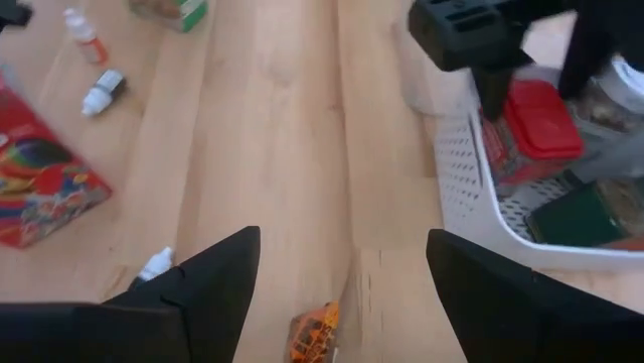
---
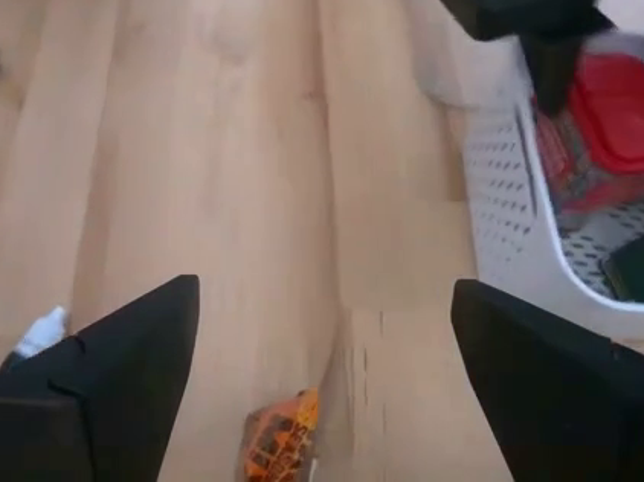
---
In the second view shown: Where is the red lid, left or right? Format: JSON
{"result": "right"}
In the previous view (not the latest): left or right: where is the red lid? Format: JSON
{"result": "right"}
